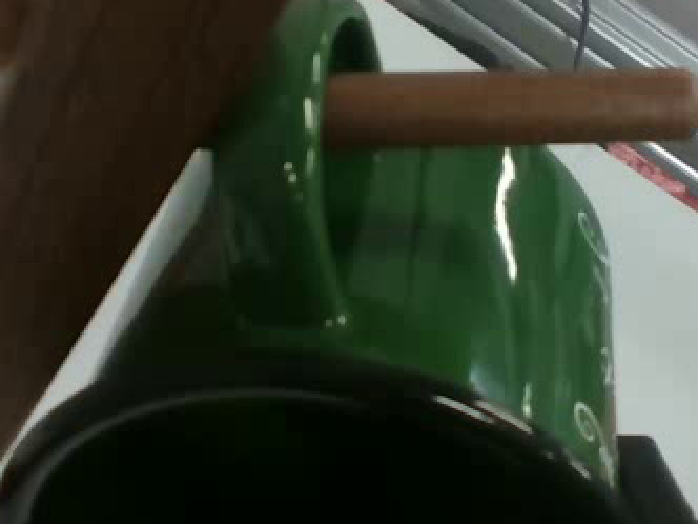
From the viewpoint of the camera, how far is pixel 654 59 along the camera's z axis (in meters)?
0.813

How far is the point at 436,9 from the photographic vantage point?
0.854 m

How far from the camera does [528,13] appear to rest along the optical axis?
0.821 m

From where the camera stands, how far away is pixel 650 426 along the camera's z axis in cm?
54.8

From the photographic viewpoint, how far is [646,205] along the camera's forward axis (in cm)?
63.8

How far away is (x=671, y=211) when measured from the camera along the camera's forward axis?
644 mm

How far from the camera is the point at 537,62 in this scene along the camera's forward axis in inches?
33.18

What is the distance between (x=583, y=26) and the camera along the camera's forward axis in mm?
801

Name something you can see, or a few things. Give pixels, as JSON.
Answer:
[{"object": "post", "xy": [70, 177]}, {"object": "peg", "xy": [524, 106]}]
